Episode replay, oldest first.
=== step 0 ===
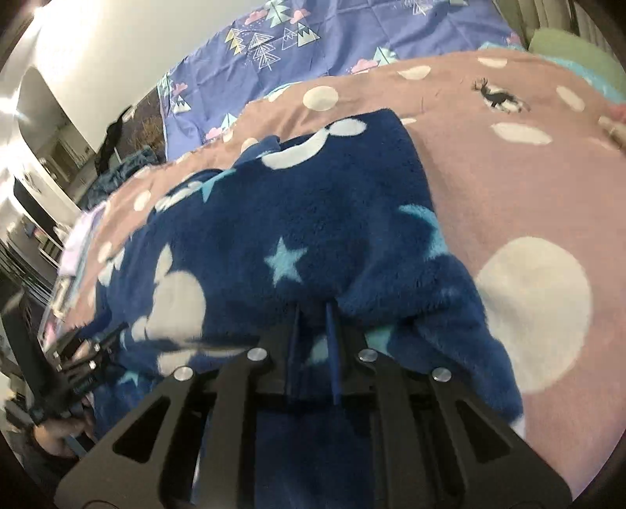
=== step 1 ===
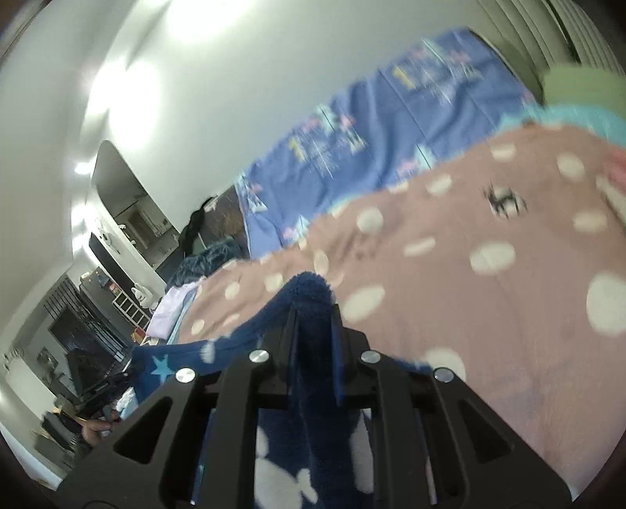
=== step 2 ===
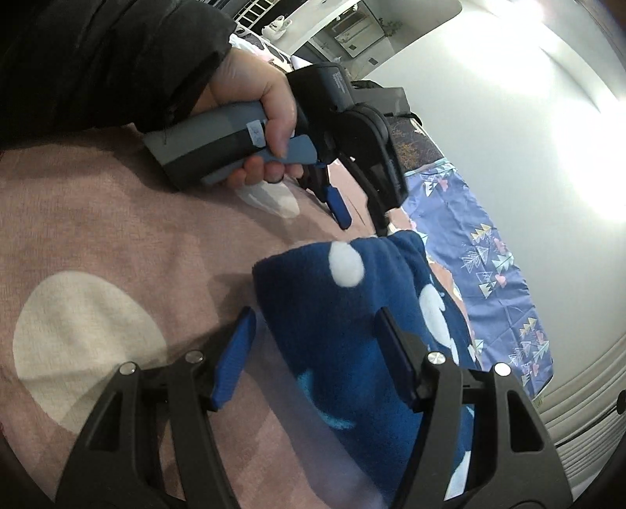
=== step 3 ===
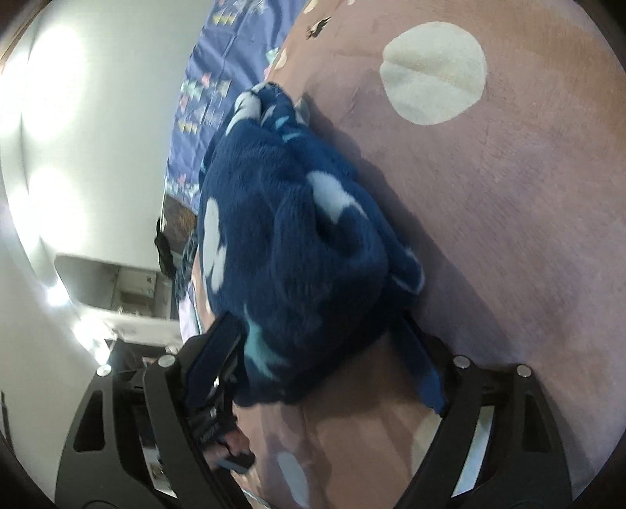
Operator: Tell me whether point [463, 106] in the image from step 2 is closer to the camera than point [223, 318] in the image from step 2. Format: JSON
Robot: {"estimate": false}
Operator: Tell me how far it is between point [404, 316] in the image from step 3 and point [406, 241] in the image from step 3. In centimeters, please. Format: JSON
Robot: {"estimate_cm": 3.6}
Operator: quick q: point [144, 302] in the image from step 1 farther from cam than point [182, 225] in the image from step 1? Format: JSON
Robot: {"estimate": true}
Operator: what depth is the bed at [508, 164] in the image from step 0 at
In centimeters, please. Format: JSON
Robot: {"estimate_cm": 11.7}
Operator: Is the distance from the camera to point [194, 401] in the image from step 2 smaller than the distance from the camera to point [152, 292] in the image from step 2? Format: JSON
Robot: {"estimate": true}
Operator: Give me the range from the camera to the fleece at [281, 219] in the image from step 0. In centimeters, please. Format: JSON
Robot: {"estimate_cm": 13.2}
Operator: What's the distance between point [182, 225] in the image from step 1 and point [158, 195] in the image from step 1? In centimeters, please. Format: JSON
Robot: {"estimate_cm": 36.4}
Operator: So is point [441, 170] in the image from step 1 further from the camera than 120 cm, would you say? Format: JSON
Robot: {"estimate": false}
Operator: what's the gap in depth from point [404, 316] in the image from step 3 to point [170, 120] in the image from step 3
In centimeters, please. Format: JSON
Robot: {"estimate_cm": 95.1}
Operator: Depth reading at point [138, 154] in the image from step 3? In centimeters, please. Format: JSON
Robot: {"estimate_cm": 112.8}
